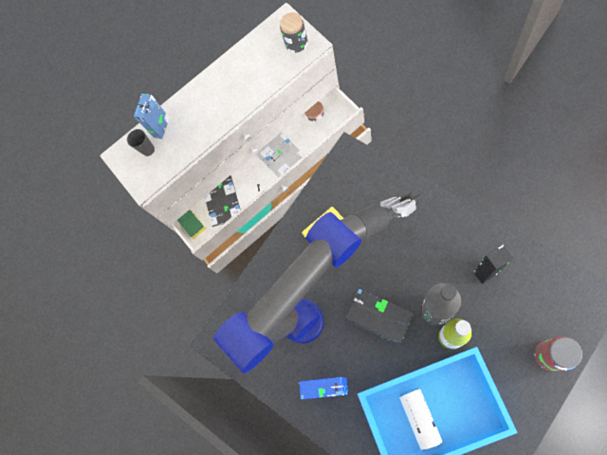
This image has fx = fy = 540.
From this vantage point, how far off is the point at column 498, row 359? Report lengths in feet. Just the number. 4.3
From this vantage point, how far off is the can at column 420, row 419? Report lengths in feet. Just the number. 4.1
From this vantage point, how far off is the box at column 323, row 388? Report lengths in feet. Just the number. 3.9
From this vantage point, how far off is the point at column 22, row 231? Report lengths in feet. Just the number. 8.7
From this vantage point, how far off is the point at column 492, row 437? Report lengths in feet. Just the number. 4.0
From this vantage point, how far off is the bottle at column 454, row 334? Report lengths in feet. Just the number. 3.9
